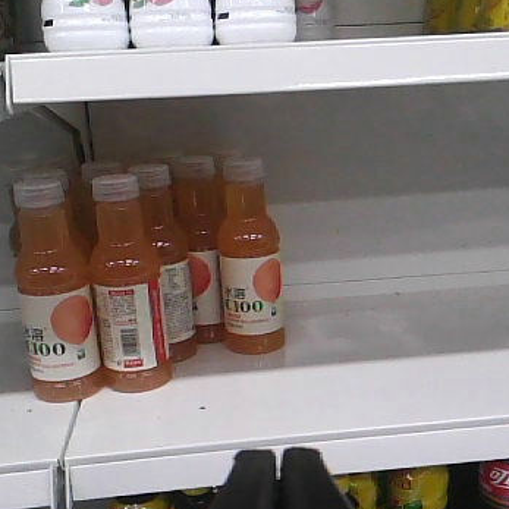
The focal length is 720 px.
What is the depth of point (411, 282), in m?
0.929
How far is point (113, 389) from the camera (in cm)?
69.1
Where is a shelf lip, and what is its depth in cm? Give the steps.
Location: (47, 78)
Edge pixels: (377, 38), (379, 85)
Size in the image = √((379 - 377)² + (85 - 38)²) = 47 px
Real size ≈ 3.0 cm
Depth = focal length · real size / size in the image = 720 · 3.0 / 47 = 46.0 cm
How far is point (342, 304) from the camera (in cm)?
89.7
